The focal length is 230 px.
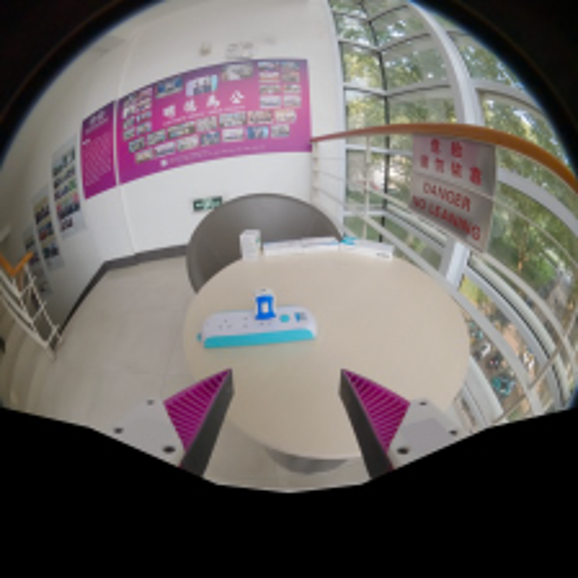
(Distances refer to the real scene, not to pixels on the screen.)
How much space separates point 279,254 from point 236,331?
335mm

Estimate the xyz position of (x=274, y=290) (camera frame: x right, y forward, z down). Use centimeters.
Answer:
(-3.2, 49.0, 0.5)

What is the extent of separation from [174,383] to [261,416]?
1139mm

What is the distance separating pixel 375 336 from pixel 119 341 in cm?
179.7

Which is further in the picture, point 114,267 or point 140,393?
point 114,267

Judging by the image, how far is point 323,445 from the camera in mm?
219

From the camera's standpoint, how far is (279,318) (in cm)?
36.9

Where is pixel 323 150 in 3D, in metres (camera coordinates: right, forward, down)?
(0.370, 2.088, -1.474)

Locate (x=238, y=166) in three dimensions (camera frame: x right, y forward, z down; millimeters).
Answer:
(-526, 2063, -1263)

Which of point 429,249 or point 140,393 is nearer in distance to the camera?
point 140,393

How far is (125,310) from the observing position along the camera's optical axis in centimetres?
166.1

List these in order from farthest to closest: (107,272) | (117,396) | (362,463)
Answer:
(107,272) → (117,396) → (362,463)

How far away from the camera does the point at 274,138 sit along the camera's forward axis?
6.339ft

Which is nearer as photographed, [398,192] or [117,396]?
[117,396]

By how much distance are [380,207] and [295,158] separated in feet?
4.398

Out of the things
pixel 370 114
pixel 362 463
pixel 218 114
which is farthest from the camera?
pixel 370 114

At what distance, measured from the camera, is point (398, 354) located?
1.072ft

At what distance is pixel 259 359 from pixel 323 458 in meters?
0.179

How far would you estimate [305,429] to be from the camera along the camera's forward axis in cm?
23.8

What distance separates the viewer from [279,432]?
9.27 inches

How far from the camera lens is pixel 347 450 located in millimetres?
210

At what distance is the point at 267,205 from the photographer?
3.977ft

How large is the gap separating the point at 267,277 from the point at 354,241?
0.961 feet
